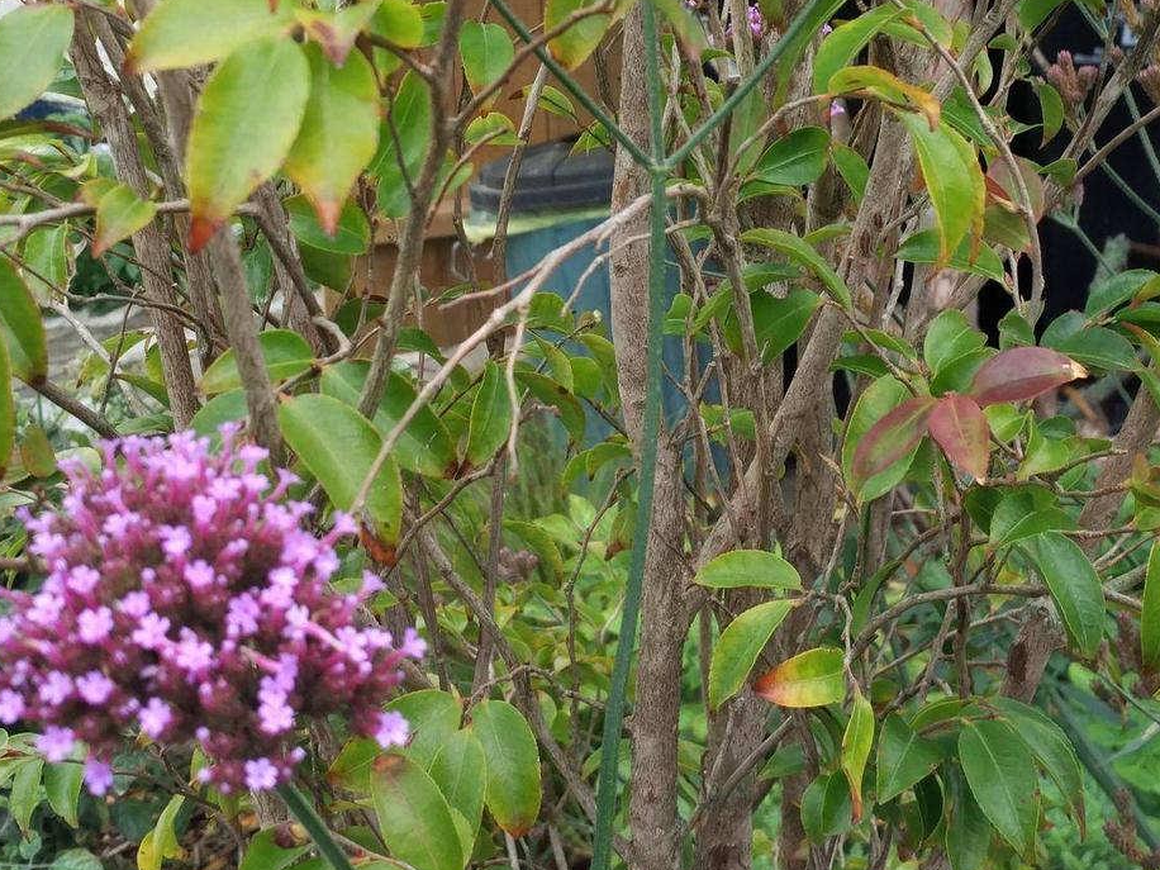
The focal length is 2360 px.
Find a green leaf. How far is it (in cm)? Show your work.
Location: (242, 131)
Edges: (190, 250), (284, 39)
Size in pixels = sqrt((284 - 190)^2 + (250 - 39)^2) = 231 px
True size ≈ 3.2 cm
Distance from the camera = focal length * true size / size in pixels = 2360 * 3.2 / 231 = 32.7 cm
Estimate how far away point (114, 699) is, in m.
0.325
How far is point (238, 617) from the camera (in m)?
0.325
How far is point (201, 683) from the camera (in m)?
0.324
